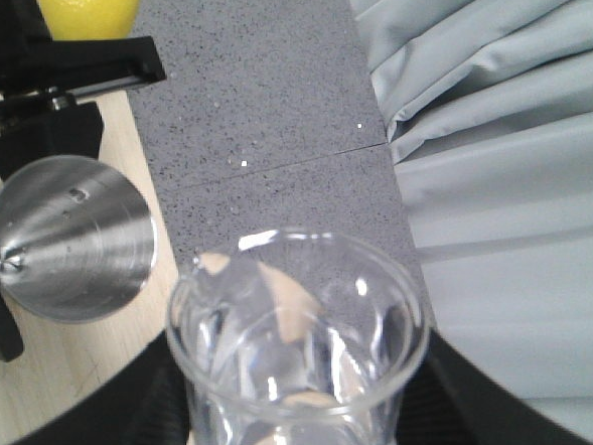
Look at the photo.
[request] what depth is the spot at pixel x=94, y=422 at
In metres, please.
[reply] 0.072 m.
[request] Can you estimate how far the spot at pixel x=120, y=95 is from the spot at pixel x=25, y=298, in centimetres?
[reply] 21.5 cm.
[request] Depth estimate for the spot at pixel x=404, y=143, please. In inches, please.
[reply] 21.9 in.
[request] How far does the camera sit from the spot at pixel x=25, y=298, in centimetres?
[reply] 12.6 cm.
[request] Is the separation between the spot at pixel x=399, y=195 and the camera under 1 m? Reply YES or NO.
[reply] YES.
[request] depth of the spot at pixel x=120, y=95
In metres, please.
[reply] 0.312 m.
